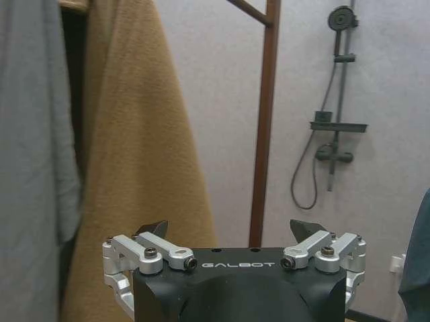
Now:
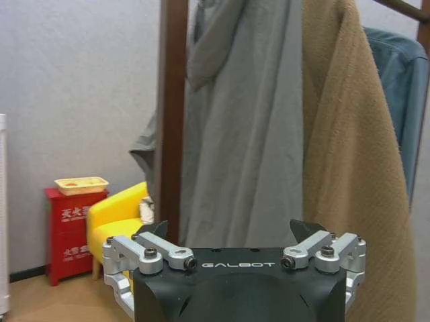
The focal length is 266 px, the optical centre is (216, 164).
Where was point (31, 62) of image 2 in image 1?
out of view
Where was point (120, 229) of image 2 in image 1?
hidden
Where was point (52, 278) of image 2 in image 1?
out of view
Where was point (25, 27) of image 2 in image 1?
out of view
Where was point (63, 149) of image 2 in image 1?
out of view
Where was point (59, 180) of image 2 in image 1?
out of view
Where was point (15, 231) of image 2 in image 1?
out of view
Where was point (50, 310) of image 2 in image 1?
out of view
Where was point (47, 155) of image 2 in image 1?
out of view
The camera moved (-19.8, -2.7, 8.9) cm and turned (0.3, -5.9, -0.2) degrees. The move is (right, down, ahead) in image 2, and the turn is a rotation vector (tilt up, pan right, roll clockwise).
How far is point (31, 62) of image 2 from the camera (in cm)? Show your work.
In image 1: out of view, so can't triangulate
Depth by eye ~ 147.6 cm
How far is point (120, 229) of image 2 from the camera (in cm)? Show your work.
In image 1: hidden, so can't triangulate
Depth by eye ~ 152.5 cm
